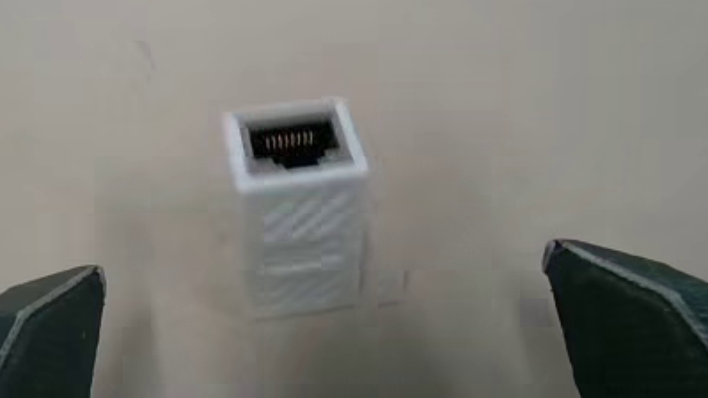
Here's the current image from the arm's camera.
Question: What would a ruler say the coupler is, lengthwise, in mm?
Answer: 34 mm

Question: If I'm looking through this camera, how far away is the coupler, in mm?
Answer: 97 mm

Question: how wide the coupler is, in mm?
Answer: 17 mm

